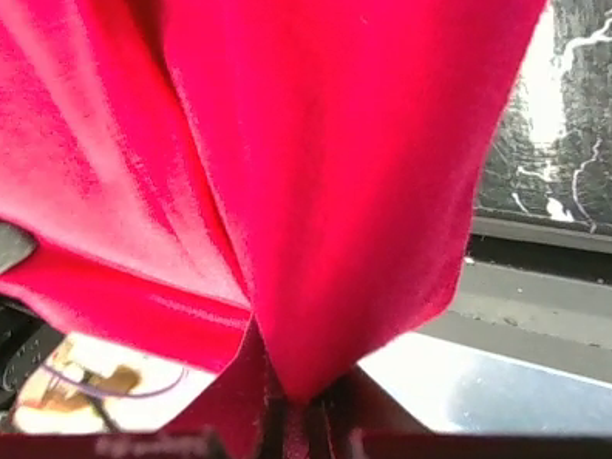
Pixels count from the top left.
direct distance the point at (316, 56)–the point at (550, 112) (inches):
2.9
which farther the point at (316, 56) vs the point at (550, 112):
point at (550, 112)
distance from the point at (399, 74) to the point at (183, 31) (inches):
1.8
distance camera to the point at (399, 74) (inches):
4.5
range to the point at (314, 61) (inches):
4.4
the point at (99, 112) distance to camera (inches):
5.6
